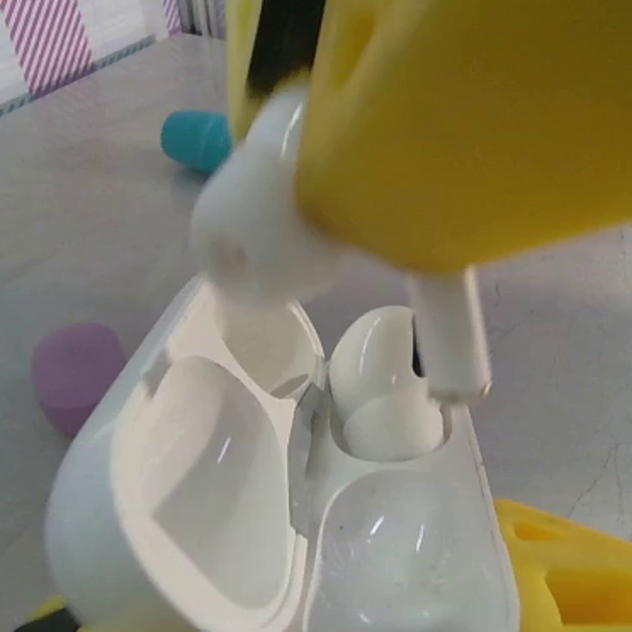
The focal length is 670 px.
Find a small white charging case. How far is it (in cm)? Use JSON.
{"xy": [218, 527], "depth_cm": 5.9}
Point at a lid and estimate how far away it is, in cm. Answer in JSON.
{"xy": [179, 549], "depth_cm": 5.3}
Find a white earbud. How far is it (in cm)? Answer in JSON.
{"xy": [391, 418], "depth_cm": 7.9}
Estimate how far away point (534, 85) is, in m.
0.036
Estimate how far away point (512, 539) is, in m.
0.073
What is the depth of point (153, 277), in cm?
40.6
